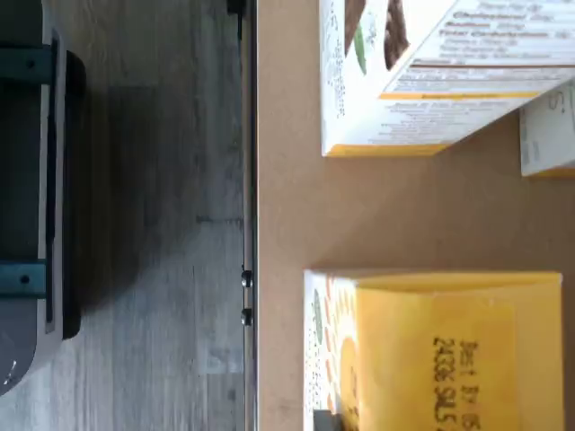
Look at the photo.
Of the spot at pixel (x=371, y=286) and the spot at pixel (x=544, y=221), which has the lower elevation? The spot at pixel (x=544, y=221).
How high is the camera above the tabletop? 241mm.
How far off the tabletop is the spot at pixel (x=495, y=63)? 119mm.
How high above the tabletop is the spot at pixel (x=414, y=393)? 134mm.
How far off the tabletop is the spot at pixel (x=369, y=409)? 130mm.
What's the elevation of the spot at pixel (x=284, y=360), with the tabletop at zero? 0mm.
